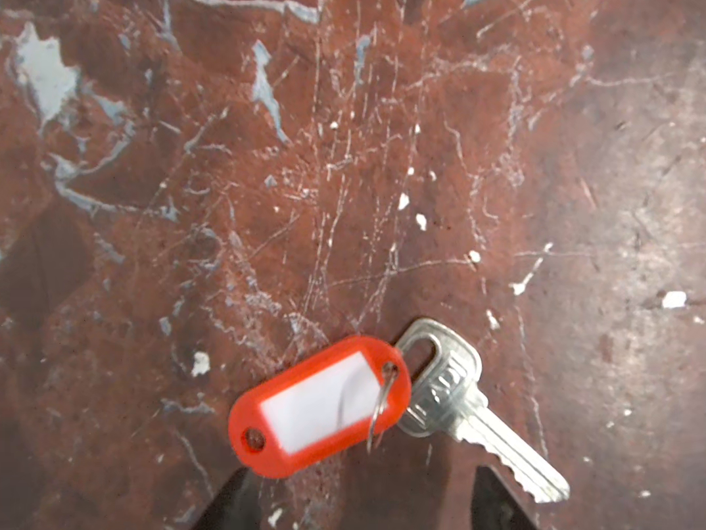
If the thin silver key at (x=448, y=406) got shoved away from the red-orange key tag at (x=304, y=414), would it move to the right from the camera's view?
Yes
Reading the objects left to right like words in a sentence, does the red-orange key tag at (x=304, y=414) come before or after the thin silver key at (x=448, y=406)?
Before
